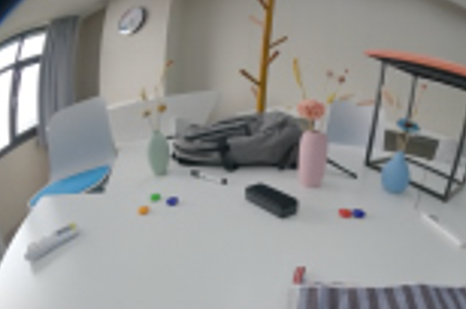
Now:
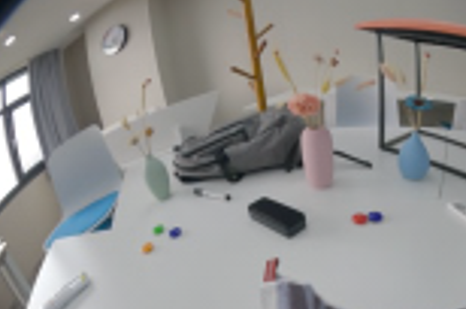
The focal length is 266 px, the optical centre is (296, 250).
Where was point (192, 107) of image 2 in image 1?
[192, 101]
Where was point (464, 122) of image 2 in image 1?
[444, 156]
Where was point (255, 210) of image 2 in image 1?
[253, 192]
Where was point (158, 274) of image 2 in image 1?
[154, 232]
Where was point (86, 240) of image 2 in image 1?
[78, 198]
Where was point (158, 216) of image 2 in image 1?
[154, 187]
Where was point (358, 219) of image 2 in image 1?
[344, 213]
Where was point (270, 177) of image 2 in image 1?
[264, 171]
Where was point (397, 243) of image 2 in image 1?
[377, 236]
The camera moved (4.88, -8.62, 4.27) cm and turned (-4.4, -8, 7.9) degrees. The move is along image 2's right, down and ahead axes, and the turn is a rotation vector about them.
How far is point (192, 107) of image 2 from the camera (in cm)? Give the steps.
In image 1: (192, 101)
Lens distortion: too large to triangulate
Depth by eye ≈ 140.2 cm
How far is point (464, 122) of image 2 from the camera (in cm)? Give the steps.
In image 1: (444, 156)
Lens distortion: too large to triangulate
Depth by eye ≈ 178.6 cm
